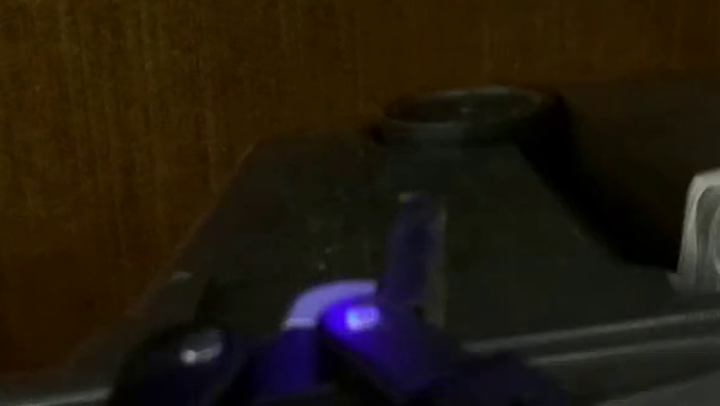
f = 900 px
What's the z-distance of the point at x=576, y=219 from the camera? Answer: 0.91 m
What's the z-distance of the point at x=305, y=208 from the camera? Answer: 1.04 m
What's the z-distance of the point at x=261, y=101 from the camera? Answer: 1.58 m
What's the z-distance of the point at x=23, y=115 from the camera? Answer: 1.62 m
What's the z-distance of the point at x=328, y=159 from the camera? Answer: 1.30 m
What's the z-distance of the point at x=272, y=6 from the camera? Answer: 1.52 m
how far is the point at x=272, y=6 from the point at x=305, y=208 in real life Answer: 0.59 m
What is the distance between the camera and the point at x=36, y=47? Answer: 1.59 m
